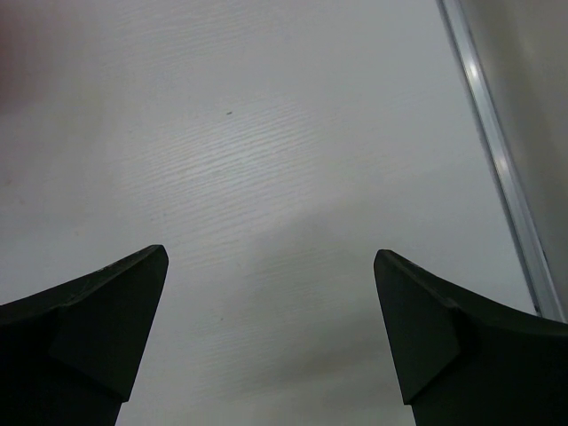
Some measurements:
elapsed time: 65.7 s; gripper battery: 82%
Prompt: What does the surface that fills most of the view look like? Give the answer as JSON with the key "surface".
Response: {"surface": "a smooth, pale grey or whitish flat surface with a faint sheen"}

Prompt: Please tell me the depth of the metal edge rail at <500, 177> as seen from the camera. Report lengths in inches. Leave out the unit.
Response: 11.0

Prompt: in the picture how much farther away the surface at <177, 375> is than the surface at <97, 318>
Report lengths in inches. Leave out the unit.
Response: 7.6

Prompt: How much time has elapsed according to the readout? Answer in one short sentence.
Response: The elapsed time is 65.7 s.

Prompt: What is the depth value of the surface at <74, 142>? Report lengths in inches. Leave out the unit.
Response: 11.8

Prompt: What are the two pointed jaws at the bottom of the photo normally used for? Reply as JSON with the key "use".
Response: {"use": "gripping and picking up objects"}

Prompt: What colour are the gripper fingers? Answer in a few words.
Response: Black or very dark

